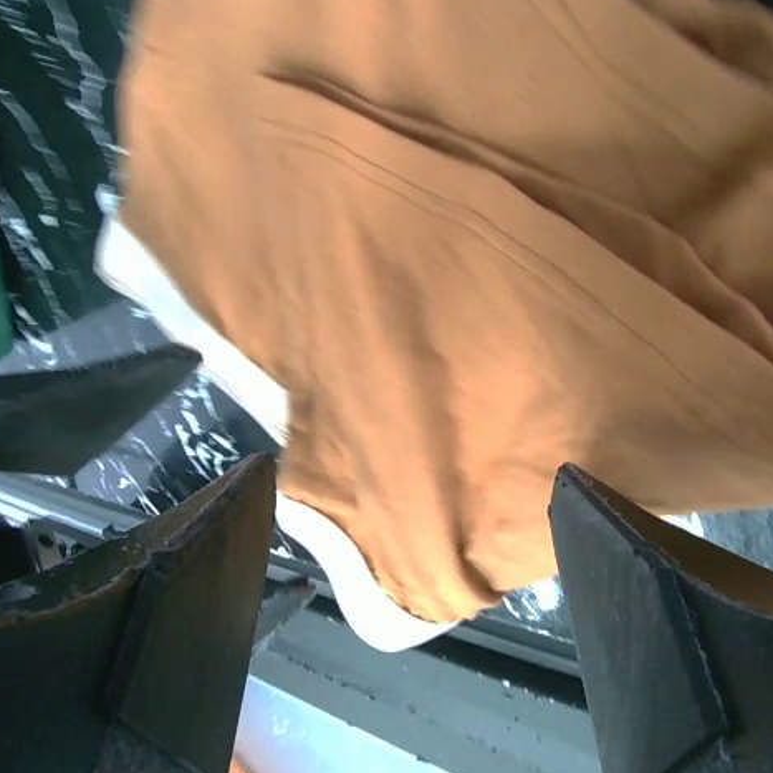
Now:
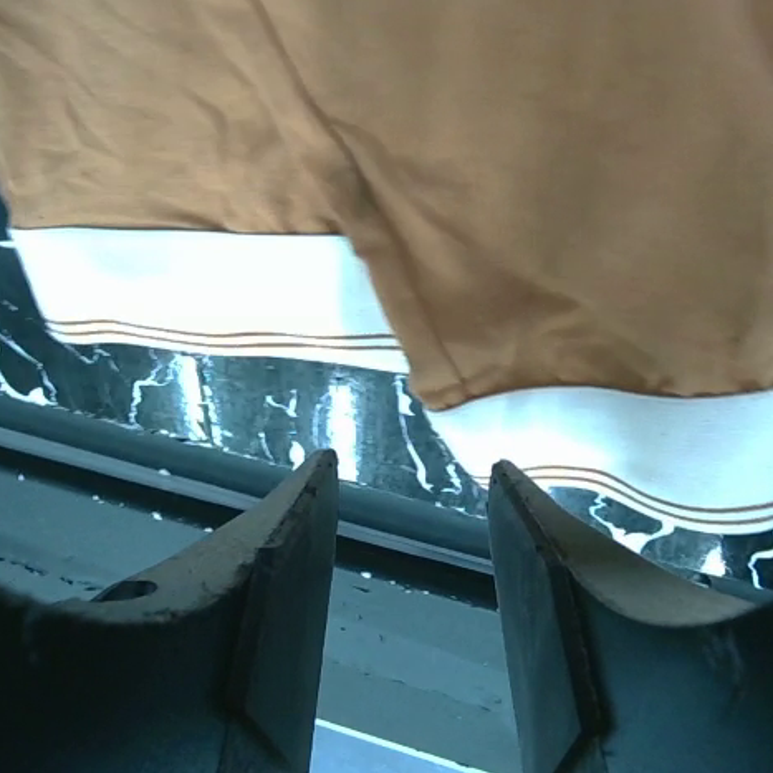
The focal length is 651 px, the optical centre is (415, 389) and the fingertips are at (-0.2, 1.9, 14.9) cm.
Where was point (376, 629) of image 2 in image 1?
[532, 730]
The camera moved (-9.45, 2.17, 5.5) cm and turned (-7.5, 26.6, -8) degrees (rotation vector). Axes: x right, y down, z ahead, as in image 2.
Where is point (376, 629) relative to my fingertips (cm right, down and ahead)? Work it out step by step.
In image 1: (532, 730)
Lens distortion: small
Without the rotation = (532, 730) rotated by (7.5, -26.6, 8) degrees = (183, 630)
Disparity in x = 183 - 376 = -193 px
Pixels from centre = 183 - 415 = -232 px
Depth = (focal length * move right - pixels from centre * move ahead) / disparity = (651 * (-9.45) - (-232) * 5.5) / (-193) = (-6151.95 - (-1276)) / (-193) = -4875.95 / (-193) = 25.3 cm
Right of the camera = (x - centre x) * depth / focal length = (376 - 415) * 25.3 / 651 = -1.5 cm
Down from the camera = (y - centre y) * depth / focal length = (629 - 389) * 25.3 / 651 = 9.3 cm
From the fingertips = (right, down, depth) - fingertips = (-1.5, 9.3, 25.3) - (-0.2, 1.9, 14.9) = (-1.3, 7.4, 10.4) cm
Between the fingers? no
